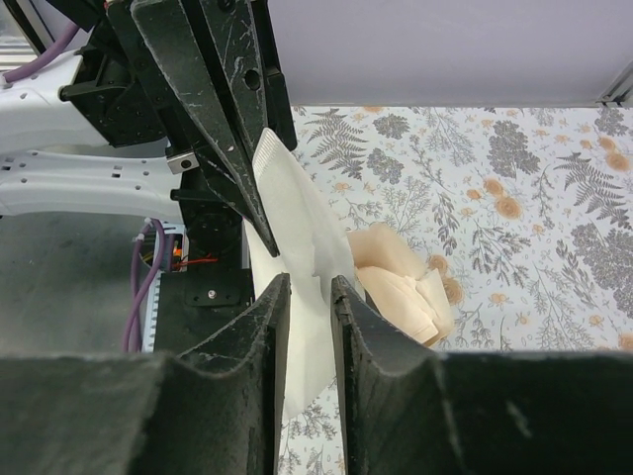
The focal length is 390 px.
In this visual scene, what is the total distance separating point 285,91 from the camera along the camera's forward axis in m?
0.22

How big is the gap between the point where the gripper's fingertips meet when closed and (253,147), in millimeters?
71

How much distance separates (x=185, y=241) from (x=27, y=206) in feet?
0.61

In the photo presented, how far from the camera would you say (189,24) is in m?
0.17

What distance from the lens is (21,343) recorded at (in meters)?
0.46

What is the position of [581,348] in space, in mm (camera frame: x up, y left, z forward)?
(-141, -342, 493)

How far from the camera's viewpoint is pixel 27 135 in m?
0.31

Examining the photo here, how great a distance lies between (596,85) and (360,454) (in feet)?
3.07

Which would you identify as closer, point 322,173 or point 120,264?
point 120,264

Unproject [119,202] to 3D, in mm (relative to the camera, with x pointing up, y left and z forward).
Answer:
(38, 203, 401)

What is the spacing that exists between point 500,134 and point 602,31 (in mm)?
239

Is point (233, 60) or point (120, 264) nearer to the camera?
point (233, 60)

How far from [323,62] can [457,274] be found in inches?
16.40

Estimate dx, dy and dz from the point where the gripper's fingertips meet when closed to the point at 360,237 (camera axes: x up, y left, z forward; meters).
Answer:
(0.020, -0.051, 0.266)

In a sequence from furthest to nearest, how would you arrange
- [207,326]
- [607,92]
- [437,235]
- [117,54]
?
[607,92] > [437,235] > [207,326] > [117,54]

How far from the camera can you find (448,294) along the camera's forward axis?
0.52 m

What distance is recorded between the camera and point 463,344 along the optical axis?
1.597 ft

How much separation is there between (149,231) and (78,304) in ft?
0.41

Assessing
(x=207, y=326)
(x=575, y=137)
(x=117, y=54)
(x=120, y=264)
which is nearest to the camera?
(x=117, y=54)

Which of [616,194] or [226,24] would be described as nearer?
[226,24]

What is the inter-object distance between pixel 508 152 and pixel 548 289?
9.60 inches

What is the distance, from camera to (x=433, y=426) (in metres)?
0.03

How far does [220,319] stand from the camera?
0.48 meters

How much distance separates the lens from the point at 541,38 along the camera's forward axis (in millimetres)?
654

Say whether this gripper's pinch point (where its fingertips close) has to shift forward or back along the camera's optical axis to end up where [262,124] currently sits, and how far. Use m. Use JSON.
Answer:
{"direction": "forward", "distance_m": 0.031}

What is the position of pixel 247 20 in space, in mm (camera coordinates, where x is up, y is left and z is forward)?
(97, 30, 170)

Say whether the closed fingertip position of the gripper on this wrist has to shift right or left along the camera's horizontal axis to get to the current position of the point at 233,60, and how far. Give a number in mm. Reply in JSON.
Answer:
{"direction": "left", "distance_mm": 34}
